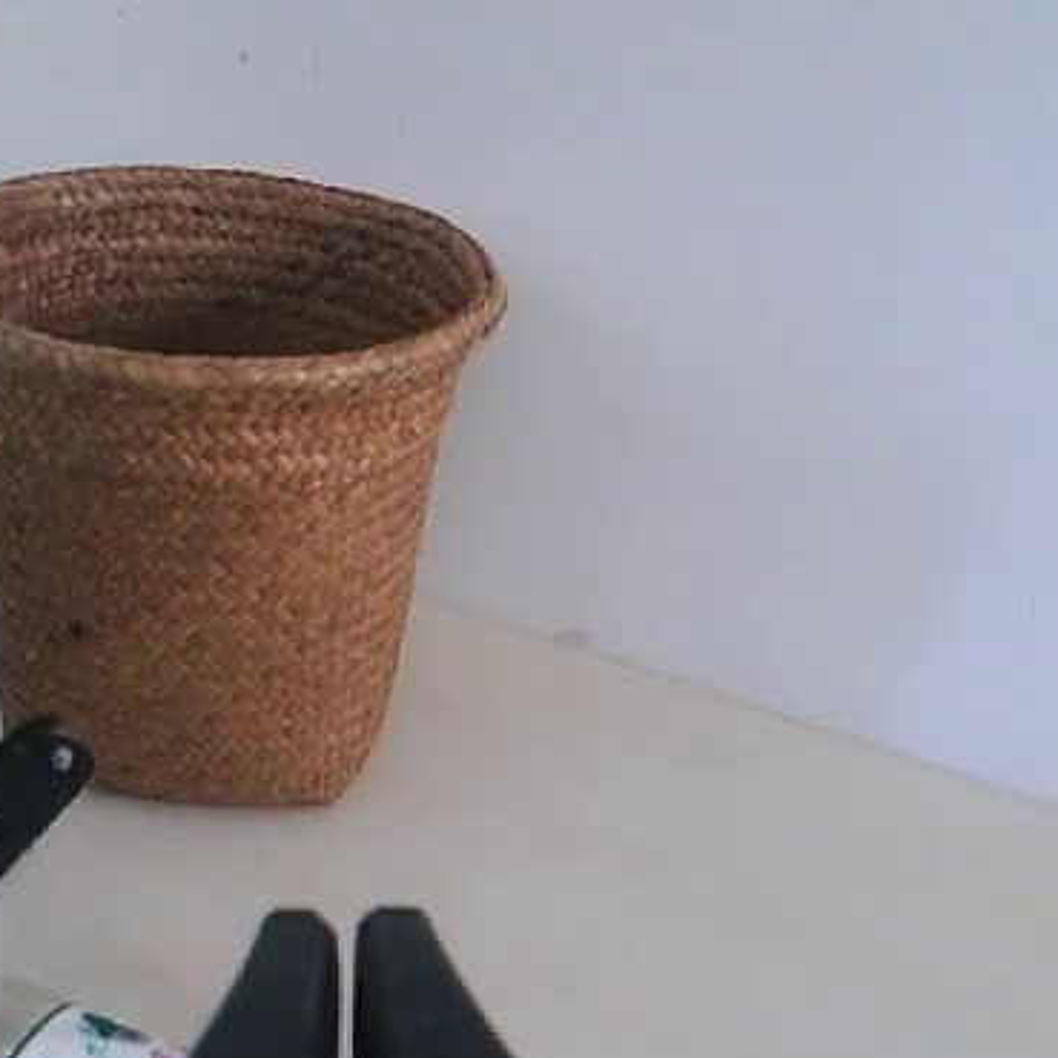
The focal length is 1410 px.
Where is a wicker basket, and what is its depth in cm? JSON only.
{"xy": [202, 365], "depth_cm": 50.0}
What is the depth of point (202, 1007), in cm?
56.2
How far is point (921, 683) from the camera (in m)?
0.697
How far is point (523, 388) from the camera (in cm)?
71.9
